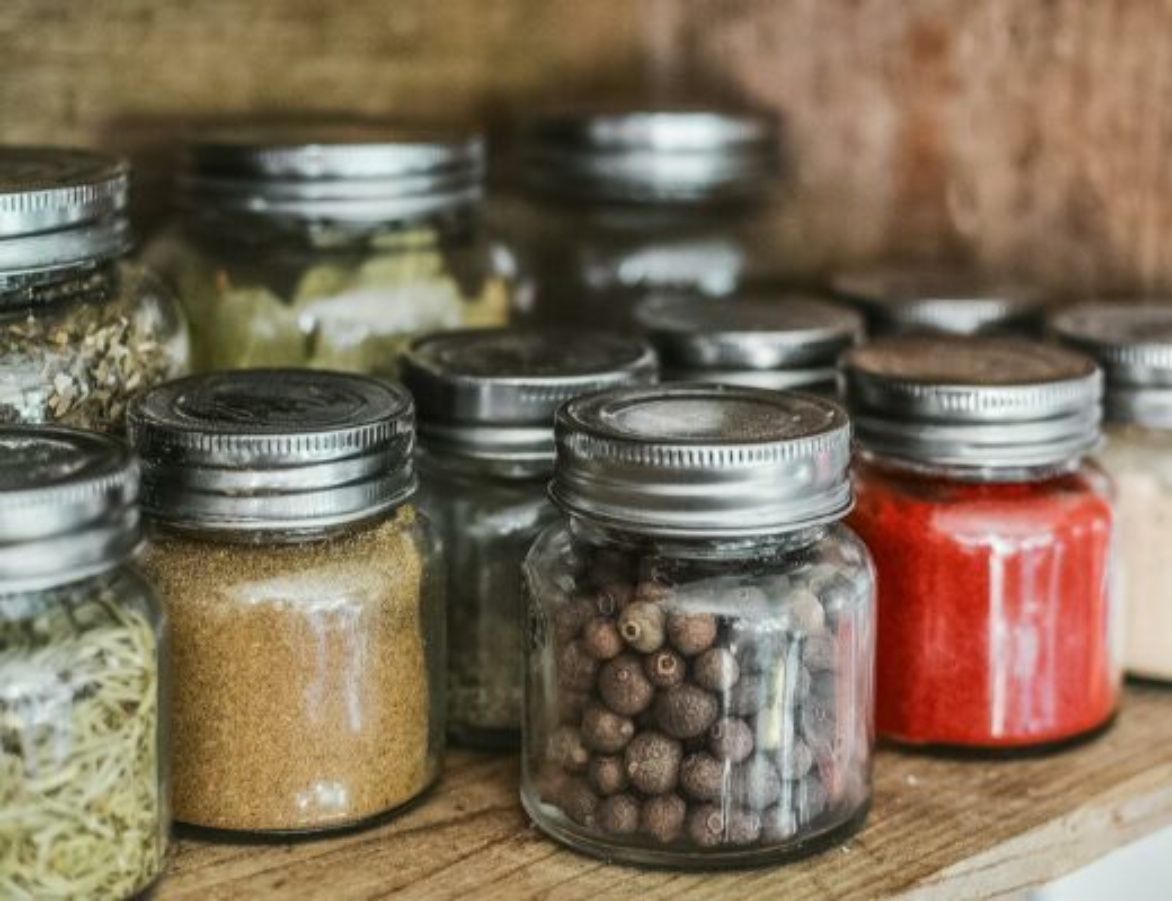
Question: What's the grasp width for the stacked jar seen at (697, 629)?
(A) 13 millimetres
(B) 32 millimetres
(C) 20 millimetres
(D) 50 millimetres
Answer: (D)

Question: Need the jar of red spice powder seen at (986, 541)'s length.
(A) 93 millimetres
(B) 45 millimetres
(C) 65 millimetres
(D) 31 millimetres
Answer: (C)

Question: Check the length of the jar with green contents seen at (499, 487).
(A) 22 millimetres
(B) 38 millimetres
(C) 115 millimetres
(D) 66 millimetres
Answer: (D)

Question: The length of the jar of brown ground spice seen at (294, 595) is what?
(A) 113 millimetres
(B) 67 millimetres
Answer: (B)

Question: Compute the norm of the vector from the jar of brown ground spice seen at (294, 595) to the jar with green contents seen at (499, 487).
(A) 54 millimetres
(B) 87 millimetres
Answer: (A)

